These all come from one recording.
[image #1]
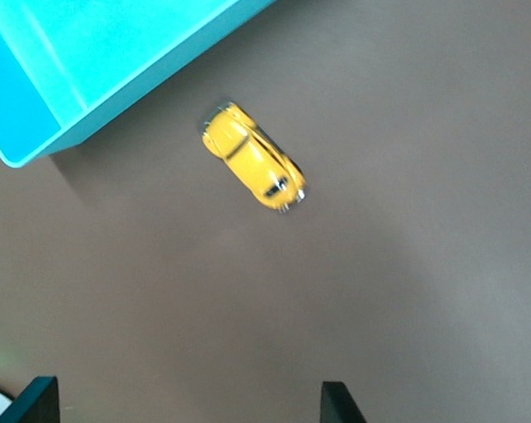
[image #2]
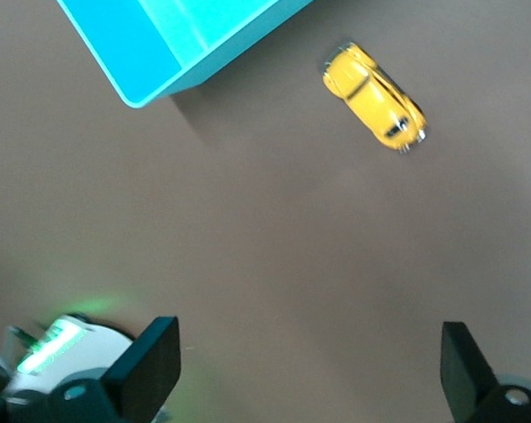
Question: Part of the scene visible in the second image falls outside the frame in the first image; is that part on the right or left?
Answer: left

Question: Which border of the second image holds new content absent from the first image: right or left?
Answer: left

